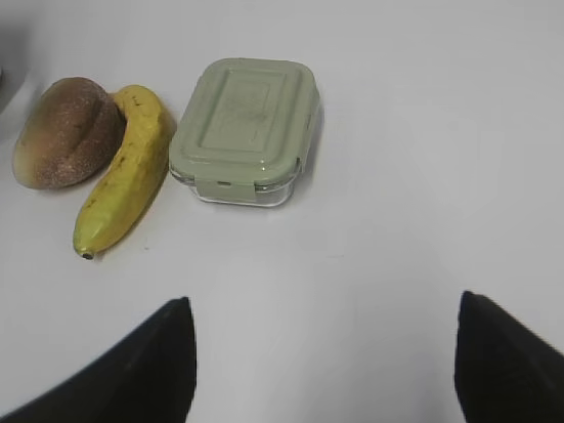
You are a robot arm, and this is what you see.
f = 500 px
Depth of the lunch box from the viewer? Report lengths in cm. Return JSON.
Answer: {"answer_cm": 40.2}
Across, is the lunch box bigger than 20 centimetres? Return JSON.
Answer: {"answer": false}
